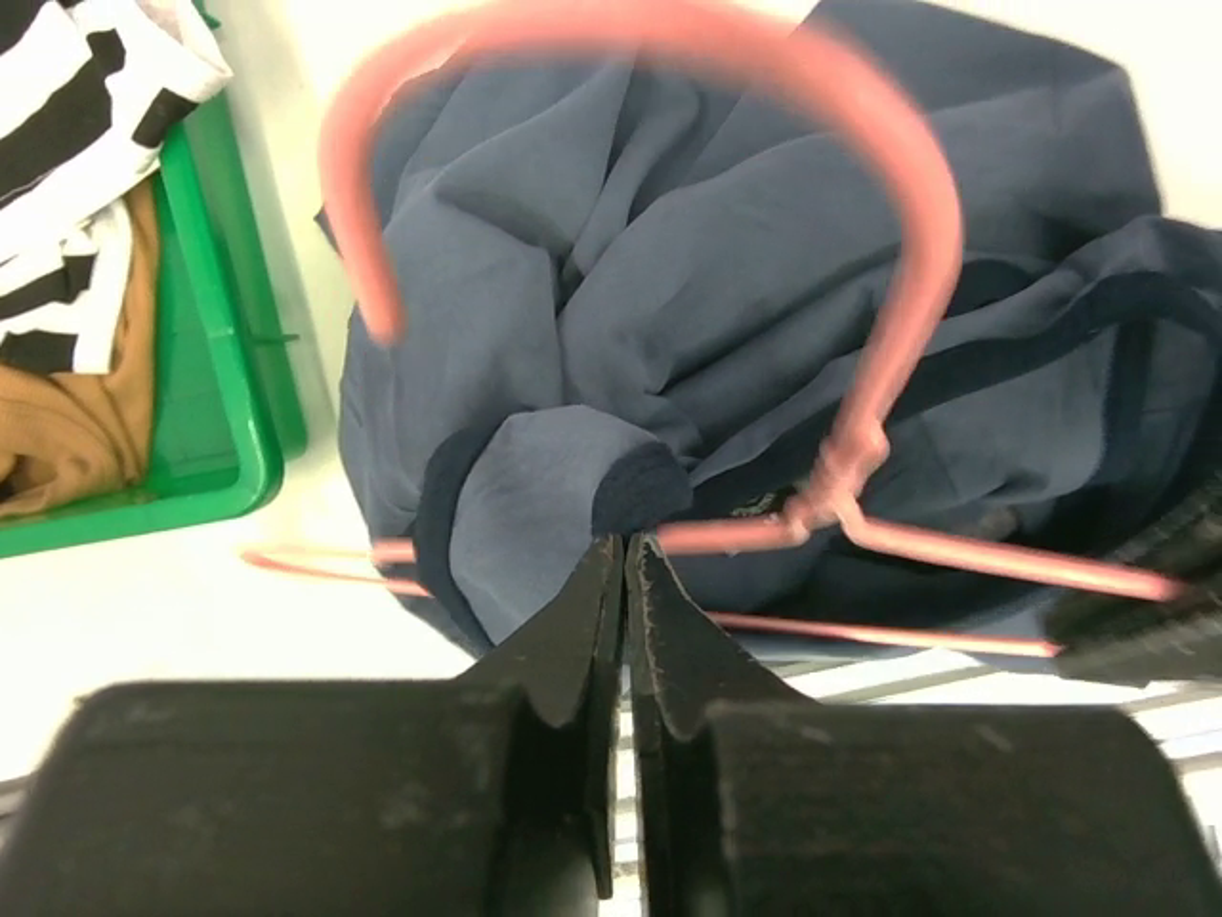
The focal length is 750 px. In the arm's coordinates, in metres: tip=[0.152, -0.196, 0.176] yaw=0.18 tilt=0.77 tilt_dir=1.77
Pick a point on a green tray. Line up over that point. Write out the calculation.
Green tray: at (226, 300)
Going straight down, the gripper lands at: (627, 542)
Gap right in the image ≈ -0.140 m
Gap up in the image ≈ 0.064 m
Image right, in the arm's axes = (cos(yaw), sin(yaw)) = (cos(0.18), sin(0.18)) = (0.984, 0.179)
Image up, in the arm's axes = (-sin(yaw), cos(yaw)) = (-0.179, 0.984)
Move = gap right × image right + gap up × image up = -0.140 × (0.984, 0.179) + 0.064 × (-0.179, 0.984) = (-0.149, 0.038) m
Goal = tip + move = (0.152, -0.196) + (-0.149, 0.038) = (0.003, -0.158) m
Distance to move = √((-0.149)² + 0.038²) = 0.154 m
Lined up before moving (within 0.02 m)? 0.154 ≥ 0.02, so no
